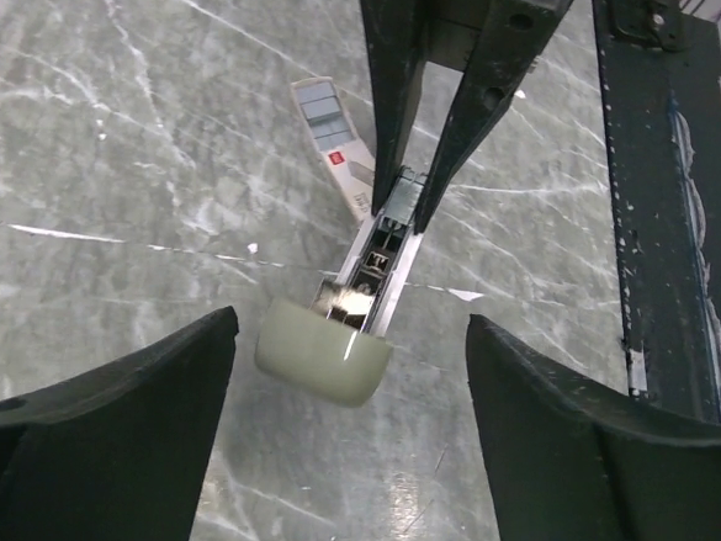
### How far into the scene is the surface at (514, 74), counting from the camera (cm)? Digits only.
15.9

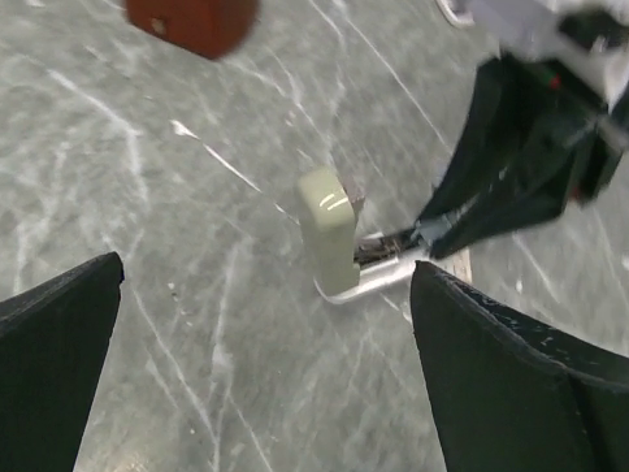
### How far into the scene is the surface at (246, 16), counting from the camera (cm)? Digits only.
44.9

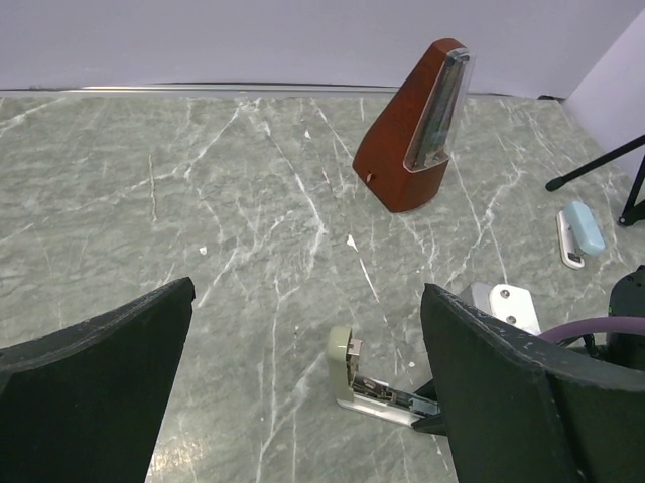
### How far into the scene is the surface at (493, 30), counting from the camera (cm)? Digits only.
68.9

